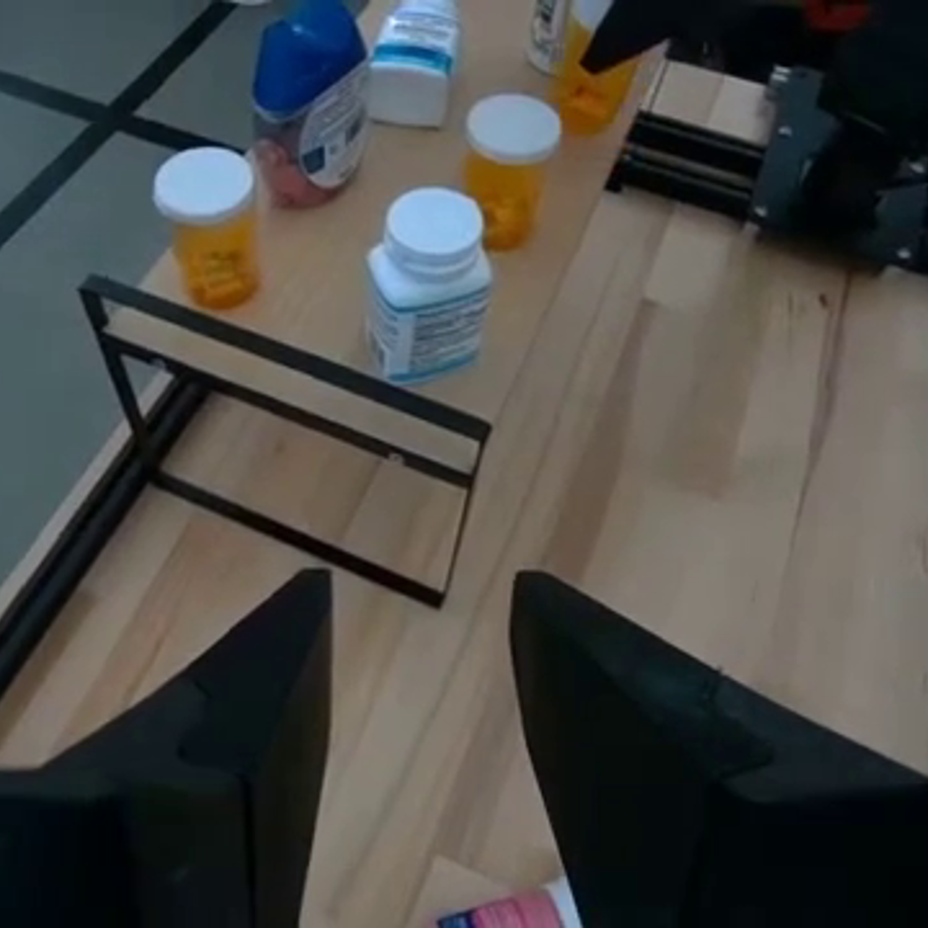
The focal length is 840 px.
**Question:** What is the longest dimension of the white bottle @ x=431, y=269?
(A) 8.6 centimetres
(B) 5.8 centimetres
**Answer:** (A)

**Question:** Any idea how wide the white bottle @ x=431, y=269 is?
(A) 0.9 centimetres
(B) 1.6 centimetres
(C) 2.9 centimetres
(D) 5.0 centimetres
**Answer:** (D)

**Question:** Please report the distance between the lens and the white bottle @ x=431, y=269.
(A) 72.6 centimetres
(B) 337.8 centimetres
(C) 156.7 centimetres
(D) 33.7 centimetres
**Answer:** (D)

